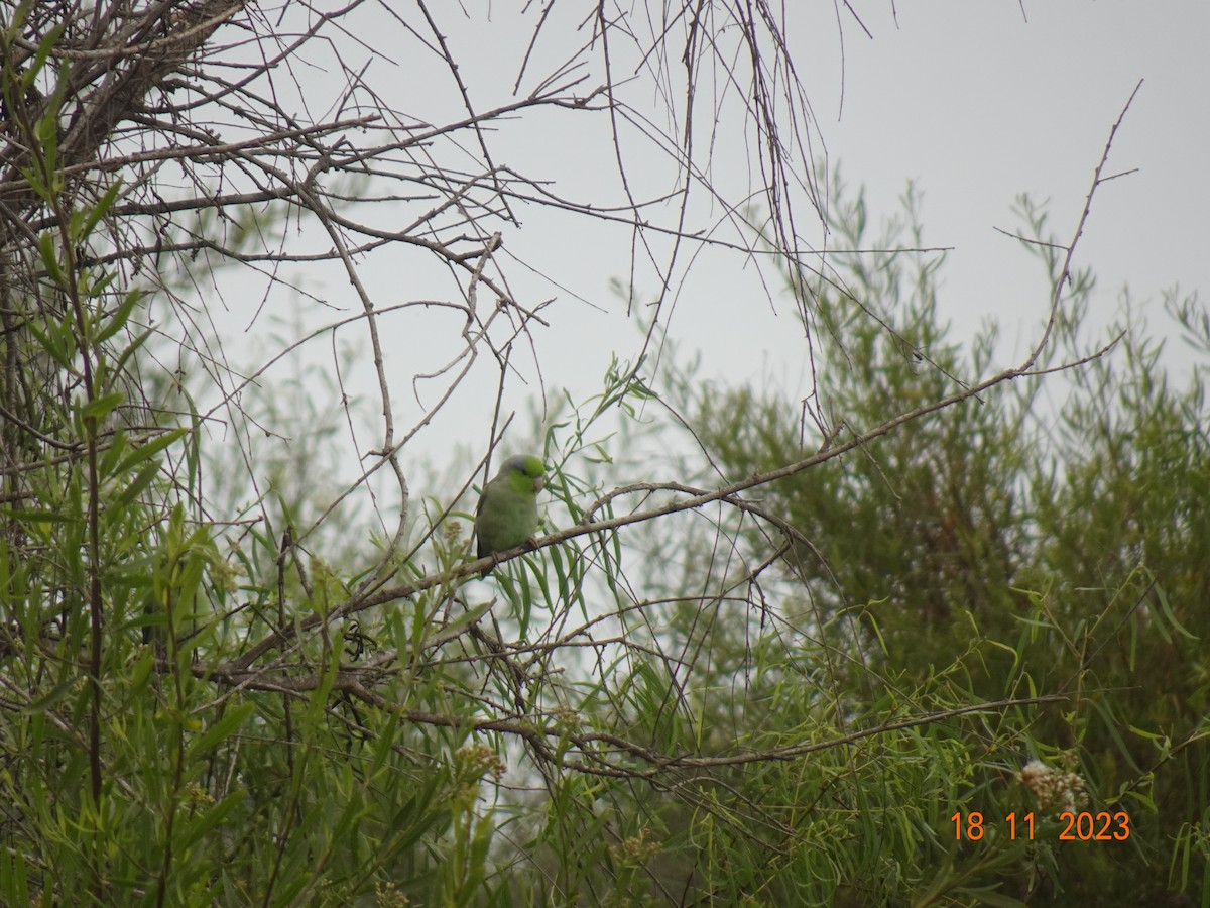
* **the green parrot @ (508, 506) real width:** 0.05 meters
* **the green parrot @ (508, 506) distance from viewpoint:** 1.41 meters
